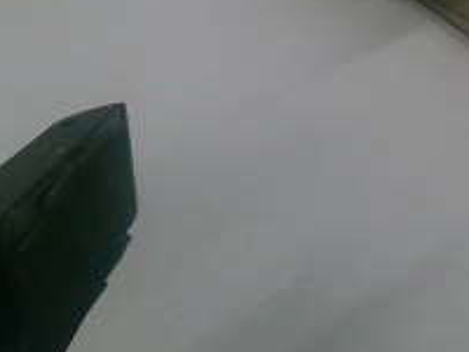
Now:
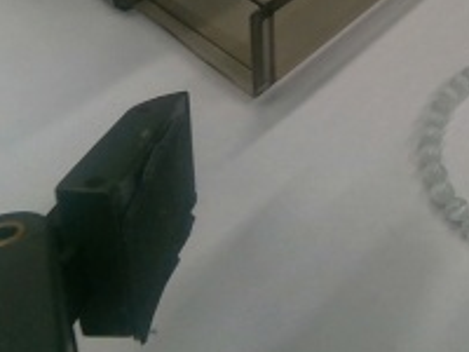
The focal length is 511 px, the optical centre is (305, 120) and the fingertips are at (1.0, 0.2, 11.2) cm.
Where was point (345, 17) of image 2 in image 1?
out of view
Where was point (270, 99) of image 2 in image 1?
out of view
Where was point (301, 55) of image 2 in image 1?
out of view
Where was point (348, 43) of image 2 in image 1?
out of view
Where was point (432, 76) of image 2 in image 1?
out of view
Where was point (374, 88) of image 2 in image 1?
out of view
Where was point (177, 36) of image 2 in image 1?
[438, 12]
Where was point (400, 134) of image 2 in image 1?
out of view
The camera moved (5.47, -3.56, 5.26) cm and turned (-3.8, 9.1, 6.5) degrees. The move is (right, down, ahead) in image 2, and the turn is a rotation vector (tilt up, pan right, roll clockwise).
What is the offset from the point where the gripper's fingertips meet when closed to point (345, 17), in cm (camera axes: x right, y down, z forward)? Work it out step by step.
Same point in image 1: out of view, so can't triangulate
Depth ≈ 16.2 cm
Right of the camera = (x - centre x) * depth / focal length = (345 - 305) * 16.2 / 511 = 1.3 cm
Down from the camera = (y - centre y) * depth / focal length = (17 - 120) * 16.2 / 511 = -3.3 cm
Offset = (right, down, depth) - fingertips = (1.3, -3.3, 16.2) - (1.0, 0.2, 11.2) = (0.3, -3.5, 5.0) cm
Between the fingers? no
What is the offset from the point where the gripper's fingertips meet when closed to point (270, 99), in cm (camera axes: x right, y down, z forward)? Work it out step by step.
Same point in image 1: out of view, so can't triangulate
Depth ≈ 15.0 cm
Right of the camera = (x - centre x) * depth / focal length = (270 - 305) * 15.0 / 511 = -1.0 cm
Down from the camera = (y - centre y) * depth / focal length = (99 - 120) * 15.0 / 511 = -0.6 cm
Offset = (right, down, depth) - fingertips = (-1.0, -0.6, 15.0) - (1.0, 0.2, 11.2) = (-2.0, -0.8, 3.8) cm
Between the fingers? no
